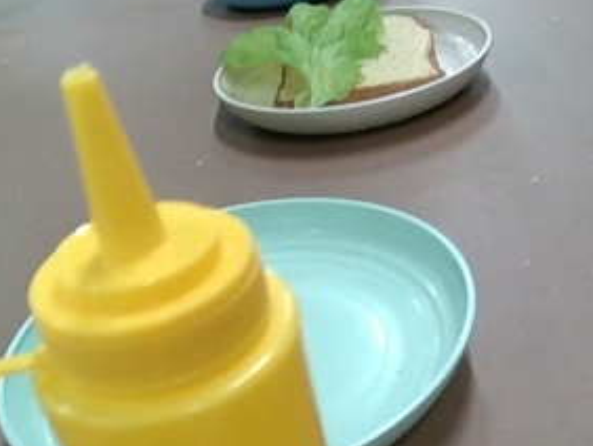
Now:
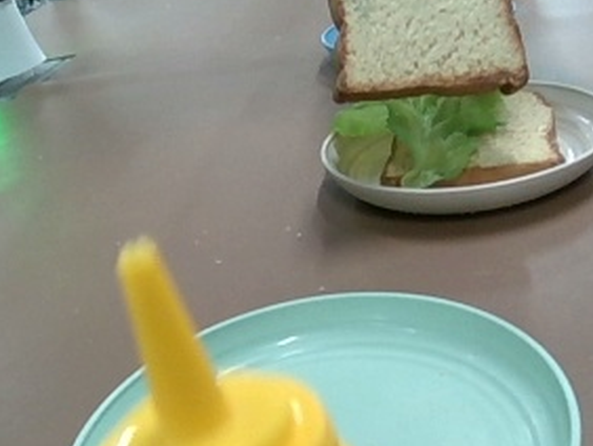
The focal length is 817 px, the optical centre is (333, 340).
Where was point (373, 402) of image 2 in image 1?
hidden
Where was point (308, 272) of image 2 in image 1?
[212, 195]
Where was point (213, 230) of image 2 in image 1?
hidden
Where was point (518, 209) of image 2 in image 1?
[405, 123]
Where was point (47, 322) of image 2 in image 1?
out of view
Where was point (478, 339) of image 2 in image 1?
[378, 232]
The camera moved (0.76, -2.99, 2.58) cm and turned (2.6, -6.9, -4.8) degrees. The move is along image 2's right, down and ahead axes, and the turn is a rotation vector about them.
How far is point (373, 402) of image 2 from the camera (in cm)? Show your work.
Same point in image 1: hidden, so can't triangulate
Depth by eye ≈ 35.2 cm
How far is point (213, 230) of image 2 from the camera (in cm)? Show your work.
Same point in image 1: hidden, so can't triangulate
Depth by eye ≈ 54.6 cm
